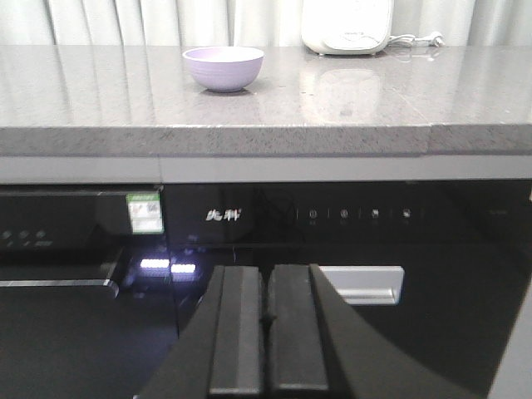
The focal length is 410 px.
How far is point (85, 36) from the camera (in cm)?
110.2
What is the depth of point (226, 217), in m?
0.62
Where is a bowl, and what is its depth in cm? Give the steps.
Position in the image: (224, 70)
Edge pixels: (189, 69), (259, 69)
Size in pixels = 259 - 189 = 70 px
True size ≈ 11.4 cm
Depth = focal length · true size / size in pixels = 410 · 11.4 / 70 = 66.8 cm
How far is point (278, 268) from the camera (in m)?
0.11
